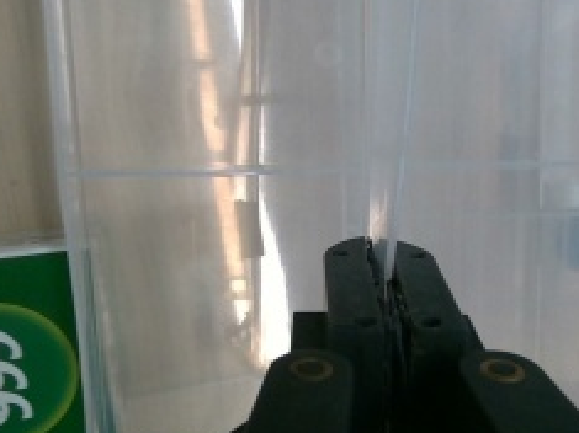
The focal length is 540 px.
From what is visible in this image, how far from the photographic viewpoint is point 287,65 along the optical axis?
293 millimetres

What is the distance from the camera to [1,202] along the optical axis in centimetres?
26.2

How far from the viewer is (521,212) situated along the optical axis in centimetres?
32.1

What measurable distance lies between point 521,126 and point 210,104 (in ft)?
0.598

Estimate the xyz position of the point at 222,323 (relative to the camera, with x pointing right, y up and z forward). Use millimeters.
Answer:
(-35, -58, 288)

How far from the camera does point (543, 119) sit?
1.044 ft

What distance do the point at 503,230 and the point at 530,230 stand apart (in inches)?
0.75

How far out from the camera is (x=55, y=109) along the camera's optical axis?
26.7 centimetres

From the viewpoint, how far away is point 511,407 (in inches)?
2.52

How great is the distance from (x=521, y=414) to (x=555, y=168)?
0.299m

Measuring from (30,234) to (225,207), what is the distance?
9.4cm

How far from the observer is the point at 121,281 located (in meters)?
0.273

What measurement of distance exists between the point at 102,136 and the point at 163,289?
0.083 meters

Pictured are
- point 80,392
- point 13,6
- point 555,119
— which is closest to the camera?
point 80,392

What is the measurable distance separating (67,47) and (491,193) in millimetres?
242

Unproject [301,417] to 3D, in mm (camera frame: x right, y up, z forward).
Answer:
(2, -24, 64)

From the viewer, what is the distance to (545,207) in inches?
12.74

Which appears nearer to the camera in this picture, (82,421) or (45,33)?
(82,421)

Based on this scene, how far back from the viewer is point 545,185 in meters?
0.322

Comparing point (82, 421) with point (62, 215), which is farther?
point (62, 215)

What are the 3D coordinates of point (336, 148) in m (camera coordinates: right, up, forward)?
(0.026, 0.037, 0.296)

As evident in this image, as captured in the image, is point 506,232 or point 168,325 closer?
point 168,325

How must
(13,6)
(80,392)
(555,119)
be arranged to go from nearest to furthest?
(80,392) < (13,6) < (555,119)
